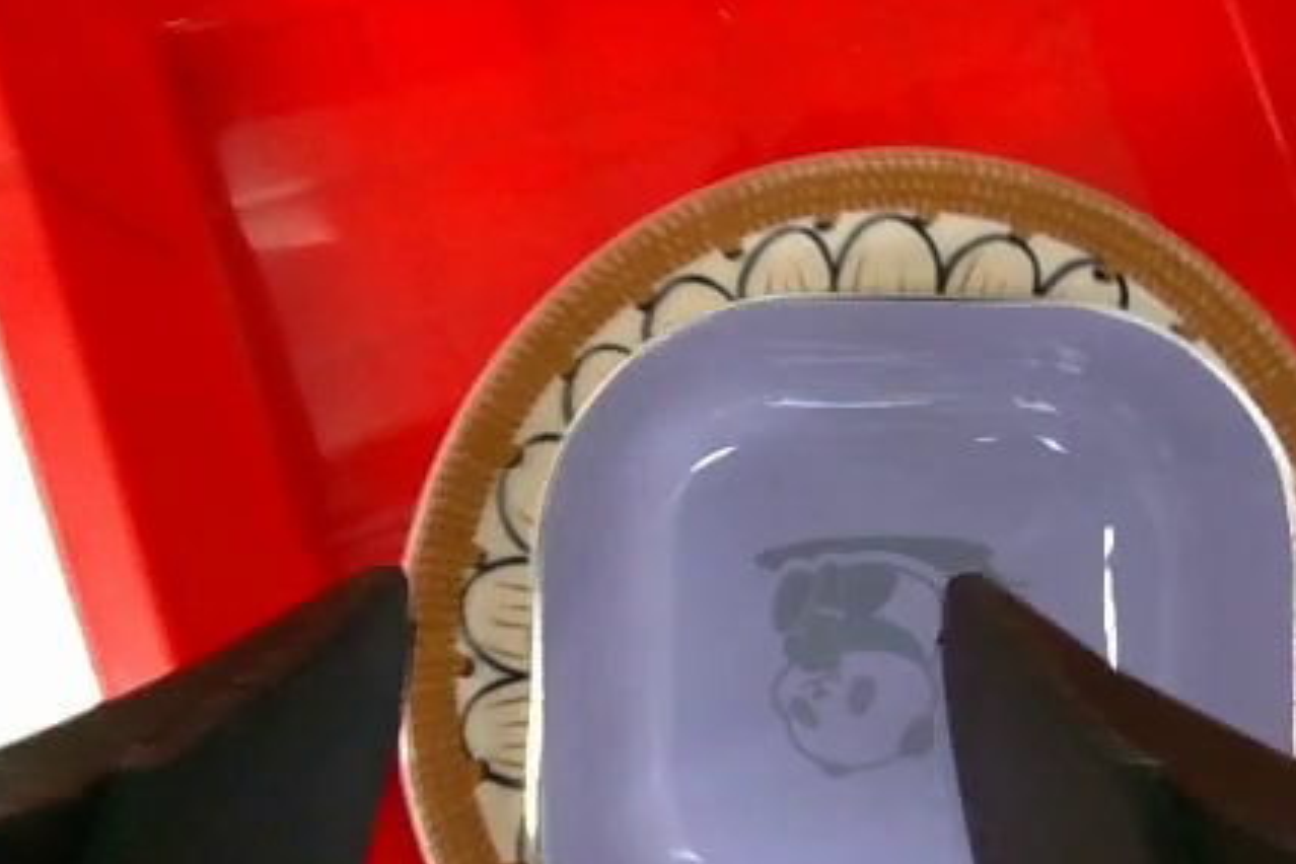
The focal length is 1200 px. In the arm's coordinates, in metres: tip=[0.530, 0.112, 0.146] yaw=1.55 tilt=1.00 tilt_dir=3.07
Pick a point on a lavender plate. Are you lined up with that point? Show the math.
Lavender plate: pixel (768, 500)
Where the gripper would land, going straight down: (657, 600)
Gap right in the picture ≈ 0.022 m
Gap up in the picture ≈ 0.019 m
Picture right, in the arm's axes = (cos(yaw), sin(yaw)) = (cos(1.55), sin(1.55)) = (0.021, 1.000)
Picture up, in the arm's axes = (-sin(yaw), cos(yaw)) = (-1.000, 0.021)
Move = gap right × picture right + gap up × picture up = 0.022 × (0.021, 1.000) + 0.019 × (-1.000, 0.021) = (-0.019, 0.022) m
Goal = tip + move = (0.530, 0.112) + (-0.019, 0.022) = (0.511, 0.134) m
Distance to move = √((-0.019)² + 0.022²) = 0.029 m
Lined up (within 0.02 m)? 0.029 ≥ 0.02, so no
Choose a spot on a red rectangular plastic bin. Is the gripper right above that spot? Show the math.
Red rectangular plastic bin: pixel (314, 31)
Where the gripper would land, going straight down: (657, 600)
Gap right in the picture ≈ -0.079 m
Gap up in the picture ≈ 0.126 m
Picture right, in the arm's axes = (cos(yaw), sin(yaw)) = (cos(1.55), sin(1.55)) = (0.021, 1.000)
Picture up, in the arm's axes = (-sin(yaw), cos(yaw)) = (-1.000, 0.021)
Move = gap right × picture right + gap up × picture up = -0.079 × (0.021, 1.000) + 0.126 × (-1.000, 0.021) = (-0.128, -0.076) m
Goal = tip + move = (0.530, 0.112) + (-0.128, -0.076) = (0.402, 0.036) m
Distance to move = √((-0.128)² + (-0.076)²) = 0.149 m
Lined up (within 0.02 m)? 0.149 ≥ 0.02, so no
